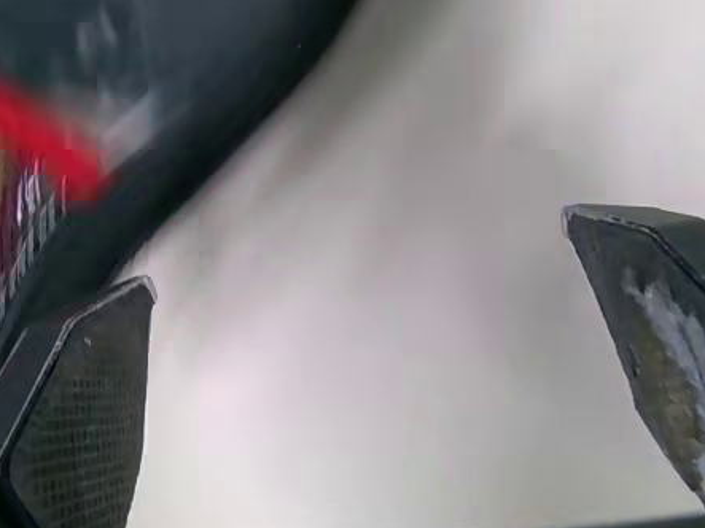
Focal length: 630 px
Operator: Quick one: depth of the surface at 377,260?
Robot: 16 cm
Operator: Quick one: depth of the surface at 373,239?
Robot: 16 cm
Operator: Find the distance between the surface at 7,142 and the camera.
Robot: 16 cm
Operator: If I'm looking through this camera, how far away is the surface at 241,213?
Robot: 16 cm
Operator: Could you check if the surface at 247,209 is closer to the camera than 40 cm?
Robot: yes
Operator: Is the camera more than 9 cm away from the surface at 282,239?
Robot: yes
